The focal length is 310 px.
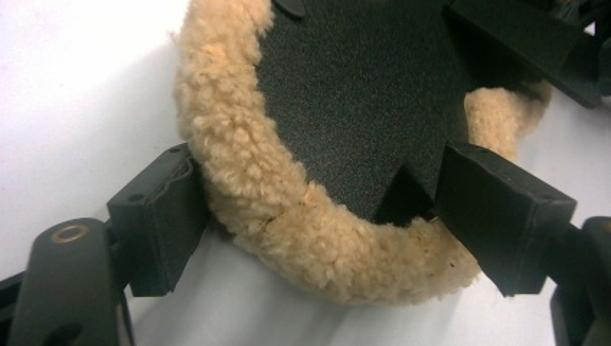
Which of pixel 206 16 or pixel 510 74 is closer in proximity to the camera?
pixel 206 16

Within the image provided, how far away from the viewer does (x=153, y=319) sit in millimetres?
83

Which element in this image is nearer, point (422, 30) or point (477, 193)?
point (477, 193)

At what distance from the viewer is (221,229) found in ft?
0.314

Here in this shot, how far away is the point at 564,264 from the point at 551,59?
0.346 ft

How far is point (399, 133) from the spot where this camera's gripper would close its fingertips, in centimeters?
3.1

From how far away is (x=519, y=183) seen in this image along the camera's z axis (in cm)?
7.2

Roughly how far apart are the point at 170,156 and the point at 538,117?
0.167 metres

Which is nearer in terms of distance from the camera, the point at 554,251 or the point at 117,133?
the point at 554,251

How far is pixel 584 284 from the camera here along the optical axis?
59 millimetres

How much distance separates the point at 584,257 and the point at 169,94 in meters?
0.129

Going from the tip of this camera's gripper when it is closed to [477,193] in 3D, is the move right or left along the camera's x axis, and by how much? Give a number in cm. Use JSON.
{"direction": "right", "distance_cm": 3.5}

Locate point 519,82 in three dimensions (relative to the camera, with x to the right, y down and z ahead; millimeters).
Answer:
(105, -44, 151)

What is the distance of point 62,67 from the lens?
10.8cm

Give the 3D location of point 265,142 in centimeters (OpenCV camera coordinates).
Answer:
(-1.0, -0.8, 8.1)

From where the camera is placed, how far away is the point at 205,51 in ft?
0.267

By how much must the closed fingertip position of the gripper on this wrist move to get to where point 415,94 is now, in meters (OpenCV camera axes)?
(0.032, -0.037, 0.008)

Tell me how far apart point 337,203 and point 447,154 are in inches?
1.44

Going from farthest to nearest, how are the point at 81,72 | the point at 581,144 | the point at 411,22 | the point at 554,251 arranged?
the point at 581,144
the point at 411,22
the point at 81,72
the point at 554,251

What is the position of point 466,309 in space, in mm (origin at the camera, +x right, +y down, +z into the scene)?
(62, 52, 117)

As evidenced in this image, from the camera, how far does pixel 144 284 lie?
0.068 meters

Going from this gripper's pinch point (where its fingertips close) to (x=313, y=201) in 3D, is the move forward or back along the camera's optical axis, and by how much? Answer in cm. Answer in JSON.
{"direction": "back", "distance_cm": 2.8}

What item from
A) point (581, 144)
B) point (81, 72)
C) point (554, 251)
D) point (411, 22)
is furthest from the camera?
point (581, 144)

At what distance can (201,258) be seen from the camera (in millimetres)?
94

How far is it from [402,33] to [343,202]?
78 millimetres

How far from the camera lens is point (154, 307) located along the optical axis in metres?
0.085

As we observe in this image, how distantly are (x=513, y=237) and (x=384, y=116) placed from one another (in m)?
0.056
